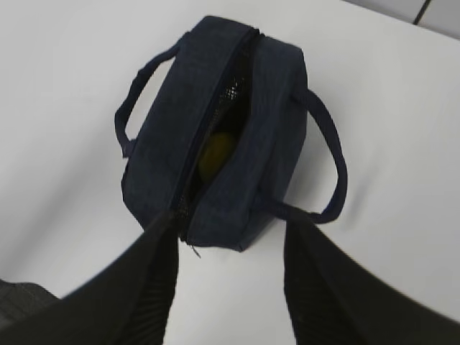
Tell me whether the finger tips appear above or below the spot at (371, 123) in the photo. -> The finger tips appear below the spot at (371, 123) in the photo.
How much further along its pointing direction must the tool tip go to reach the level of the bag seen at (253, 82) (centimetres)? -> 21.5cm more.
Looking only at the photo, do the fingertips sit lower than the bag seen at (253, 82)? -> Yep.
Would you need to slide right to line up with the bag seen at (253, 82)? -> Yep.
